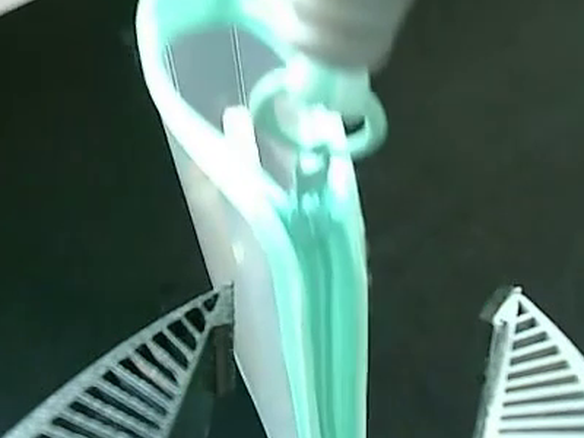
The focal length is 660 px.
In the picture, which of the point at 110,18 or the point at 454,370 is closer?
the point at 454,370

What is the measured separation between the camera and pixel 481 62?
0.467m

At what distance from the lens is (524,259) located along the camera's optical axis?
0.390 metres

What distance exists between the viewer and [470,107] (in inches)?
17.62

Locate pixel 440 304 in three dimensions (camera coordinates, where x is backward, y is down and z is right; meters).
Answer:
(-0.378, 0.049, 0.085)

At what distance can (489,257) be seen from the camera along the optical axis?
0.391 meters

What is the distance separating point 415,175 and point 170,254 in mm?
162

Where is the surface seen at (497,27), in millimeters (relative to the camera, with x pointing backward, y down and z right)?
(-484, -141, 151)

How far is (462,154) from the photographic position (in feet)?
1.405

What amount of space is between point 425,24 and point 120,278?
0.284m

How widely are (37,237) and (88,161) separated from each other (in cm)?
6.0

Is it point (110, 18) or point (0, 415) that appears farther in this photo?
point (110, 18)

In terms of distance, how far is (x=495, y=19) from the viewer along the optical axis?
487mm

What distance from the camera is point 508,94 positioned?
453mm

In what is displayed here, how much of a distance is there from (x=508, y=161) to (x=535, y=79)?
2.93 inches

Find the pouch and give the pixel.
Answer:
[269,310]

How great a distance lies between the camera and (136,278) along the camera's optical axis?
393 millimetres
